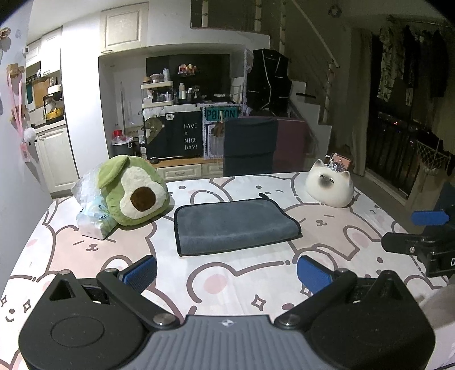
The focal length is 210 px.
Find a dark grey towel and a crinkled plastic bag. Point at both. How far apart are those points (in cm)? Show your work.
Dark grey towel: pixel (207, 228), depth ~ 52.3 cm
Crinkled plastic bag: pixel (95, 221), depth ~ 45.8 cm
Gap in the image plane ~ 28.0 cm
Depth gap = 52.3 - 45.8 = 6.5 cm
Distance = sqrt(gap in the image plane**2 + depth gap**2) = sqrt(28.0**2 + 6.5**2) = 28.7 cm
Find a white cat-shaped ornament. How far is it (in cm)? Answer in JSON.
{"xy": [330, 186], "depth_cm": 61.1}
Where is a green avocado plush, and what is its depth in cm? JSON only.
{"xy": [135, 193], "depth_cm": 50.8}
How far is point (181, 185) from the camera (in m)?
0.726
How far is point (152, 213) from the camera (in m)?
0.546
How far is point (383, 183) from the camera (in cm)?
233.4
